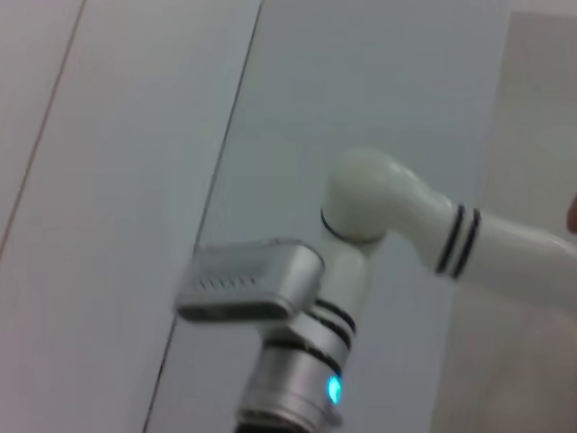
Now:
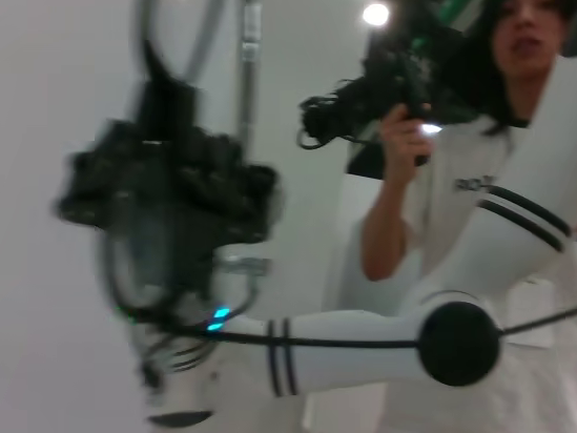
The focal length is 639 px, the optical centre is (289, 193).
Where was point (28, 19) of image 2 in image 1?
[313, 92]
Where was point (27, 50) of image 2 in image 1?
[312, 119]
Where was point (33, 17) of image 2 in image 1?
[316, 90]
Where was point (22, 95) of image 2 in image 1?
[308, 156]
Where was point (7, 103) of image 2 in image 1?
[297, 163]
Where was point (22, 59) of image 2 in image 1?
[308, 126]
